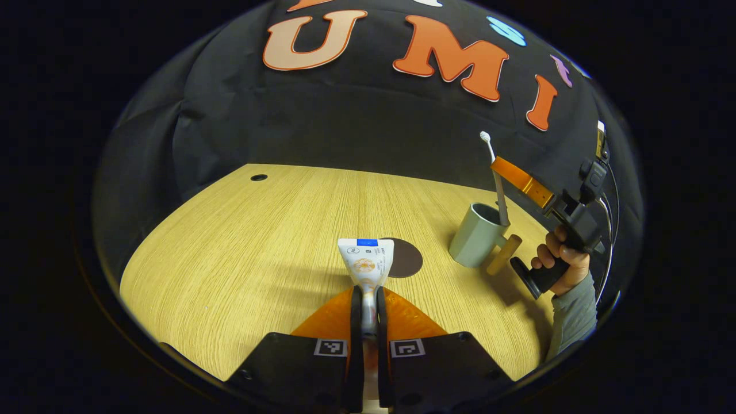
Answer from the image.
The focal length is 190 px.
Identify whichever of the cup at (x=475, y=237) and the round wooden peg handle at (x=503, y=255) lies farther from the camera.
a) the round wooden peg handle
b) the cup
b) the cup
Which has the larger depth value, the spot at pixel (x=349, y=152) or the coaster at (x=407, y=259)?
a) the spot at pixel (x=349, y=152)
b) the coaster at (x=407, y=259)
a) the spot at pixel (x=349, y=152)
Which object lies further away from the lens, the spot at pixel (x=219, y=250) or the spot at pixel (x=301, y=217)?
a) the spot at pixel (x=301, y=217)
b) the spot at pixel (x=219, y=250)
a) the spot at pixel (x=301, y=217)
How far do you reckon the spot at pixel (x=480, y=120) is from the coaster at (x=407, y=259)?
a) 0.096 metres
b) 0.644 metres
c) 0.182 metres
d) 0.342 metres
b) 0.644 metres
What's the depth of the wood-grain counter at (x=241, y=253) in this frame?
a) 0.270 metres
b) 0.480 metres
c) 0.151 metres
a) 0.270 metres
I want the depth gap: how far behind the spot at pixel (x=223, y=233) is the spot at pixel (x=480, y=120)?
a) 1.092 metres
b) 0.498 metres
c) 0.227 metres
c) 0.227 metres
